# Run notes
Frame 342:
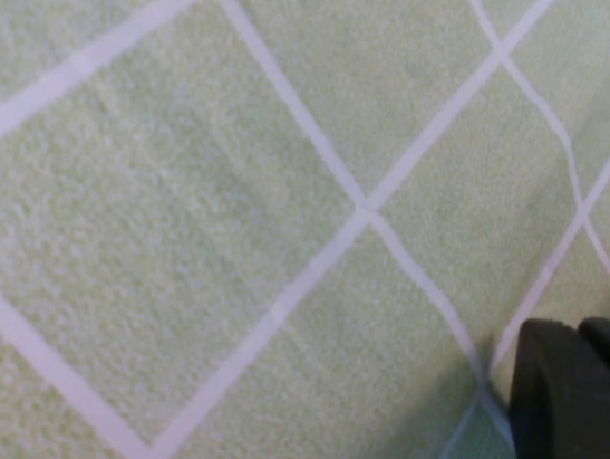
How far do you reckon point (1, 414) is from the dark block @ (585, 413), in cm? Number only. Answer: 6.7
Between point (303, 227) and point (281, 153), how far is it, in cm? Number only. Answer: 1.1
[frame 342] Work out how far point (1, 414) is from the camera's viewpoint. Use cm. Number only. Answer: 7.2
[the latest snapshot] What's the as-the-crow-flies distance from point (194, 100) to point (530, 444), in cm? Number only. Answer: 6.9
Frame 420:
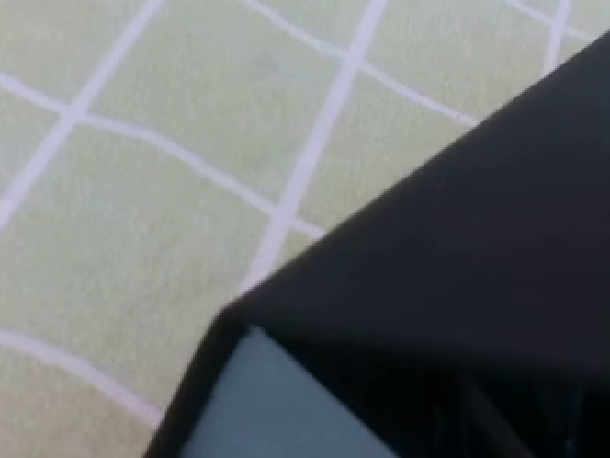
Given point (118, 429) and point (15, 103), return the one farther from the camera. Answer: point (15, 103)
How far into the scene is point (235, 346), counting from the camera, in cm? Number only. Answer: 12.3
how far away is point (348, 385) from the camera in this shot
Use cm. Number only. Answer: 11.8
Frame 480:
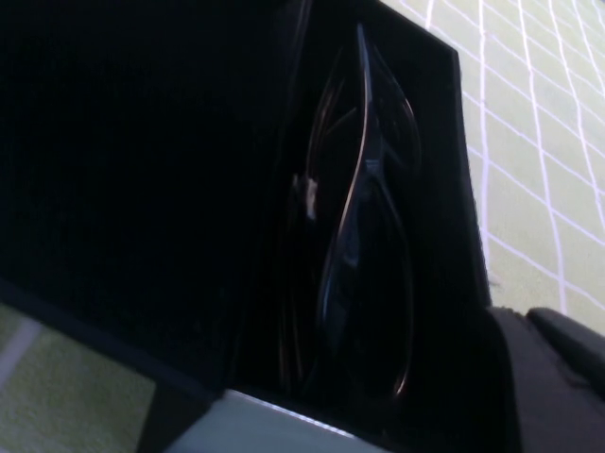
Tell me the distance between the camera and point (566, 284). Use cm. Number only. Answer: 22.9
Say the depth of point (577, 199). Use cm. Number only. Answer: 27.9
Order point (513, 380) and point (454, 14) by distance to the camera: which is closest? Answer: point (513, 380)
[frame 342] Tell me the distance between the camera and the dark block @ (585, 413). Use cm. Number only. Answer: 8.3
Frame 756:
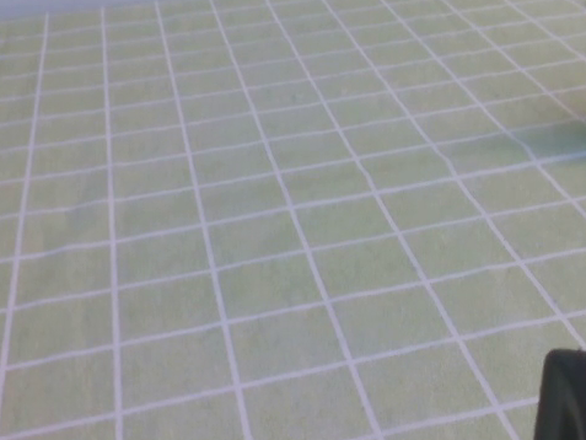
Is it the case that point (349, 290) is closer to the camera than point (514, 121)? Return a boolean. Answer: true
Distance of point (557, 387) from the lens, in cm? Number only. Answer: 10.0
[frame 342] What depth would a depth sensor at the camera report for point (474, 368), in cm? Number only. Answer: 11.6
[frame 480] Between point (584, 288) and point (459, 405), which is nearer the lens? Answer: point (459, 405)
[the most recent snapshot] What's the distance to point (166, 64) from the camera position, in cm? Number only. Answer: 58.0
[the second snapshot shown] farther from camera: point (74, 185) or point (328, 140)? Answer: point (328, 140)
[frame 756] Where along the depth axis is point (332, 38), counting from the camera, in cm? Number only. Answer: 59.8
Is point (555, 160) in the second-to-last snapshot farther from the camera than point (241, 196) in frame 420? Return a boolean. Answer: true
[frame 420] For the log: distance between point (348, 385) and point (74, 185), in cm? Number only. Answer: 7.3
